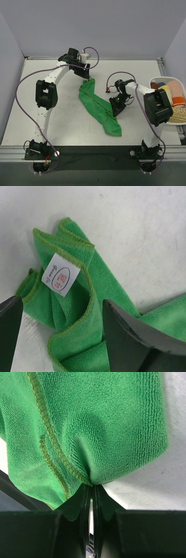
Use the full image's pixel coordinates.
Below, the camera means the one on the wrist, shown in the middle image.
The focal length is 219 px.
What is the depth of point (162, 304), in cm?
26.9
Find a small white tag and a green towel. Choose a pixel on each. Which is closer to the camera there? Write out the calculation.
Small white tag: pixel (61, 275), depth ≈ 17.7 cm
Green towel: pixel (75, 341), depth ≈ 20.7 cm
Comparison: 17.7 < 20.7
Closer to the camera: small white tag
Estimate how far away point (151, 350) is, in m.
0.063
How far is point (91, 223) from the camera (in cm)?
21.7
